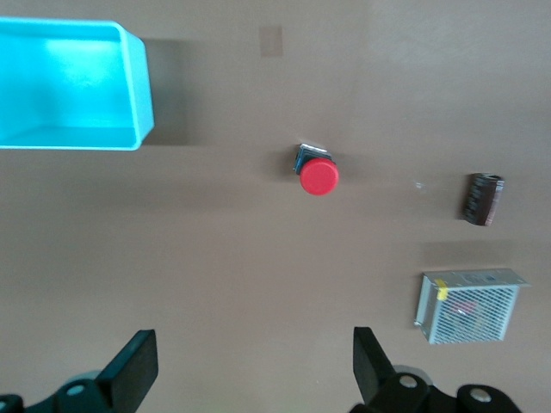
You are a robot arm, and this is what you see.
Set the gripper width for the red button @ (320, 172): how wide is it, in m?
0.038 metres
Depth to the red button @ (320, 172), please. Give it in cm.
33.0 centimetres
